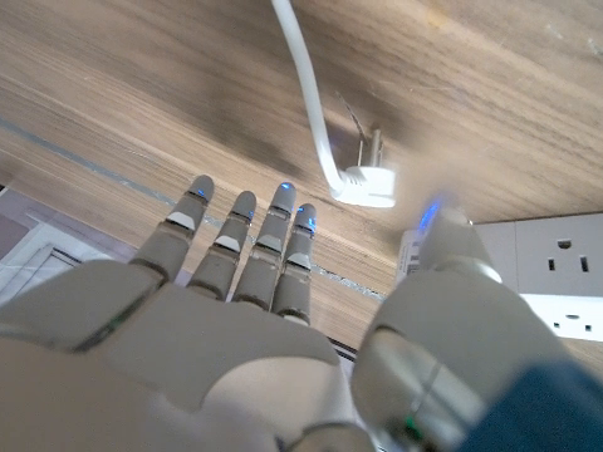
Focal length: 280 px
(1) Let me know the depth of the spot at pixel [10, 214].
[1] 82 centimeters
[2] 53 centimeters
Solution: [2]
(2) Estimate how far the spot at pixel [191, 111] lies from the spot at pixel [598, 283] in the physical scene.
[1] 26 centimeters
[2] 18 centimeters
Solution: [1]
(3) Estimate the distance that separates the spot at pixel [540, 142] and the spot at pixel [230, 193].
[1] 23 centimeters
[2] 11 centimeters
[3] 5 centimeters
[4] 2 centimeters
Solution: [1]
(4) What's the range from the camera to the spot at pixel [25, 180]?
[1] 74 centimeters
[2] 28 centimeters
[3] 121 centimeters
[4] 45 centimeters
Solution: [4]
(5) What is the direct line distance between the spot at pixel [10, 214] and the spot at pixel [25, 180]?
[1] 4 centimeters
[2] 14 centimeters
[3] 7 centimeters
Solution: [2]
(6) How far back from the lens is the spot at pixel [191, 111]?
[1] 42 centimeters
[2] 21 centimeters
Solution: [2]
(7) I want to know how far the spot at pixel [230, 193] is from the camera.
[1] 28 centimeters
[2] 48 centimeters
Solution: [1]
(8) Estimate depth: the spot at pixel [598, 283].
[1] 15 centimeters
[2] 9 centimeters
Solution: [1]
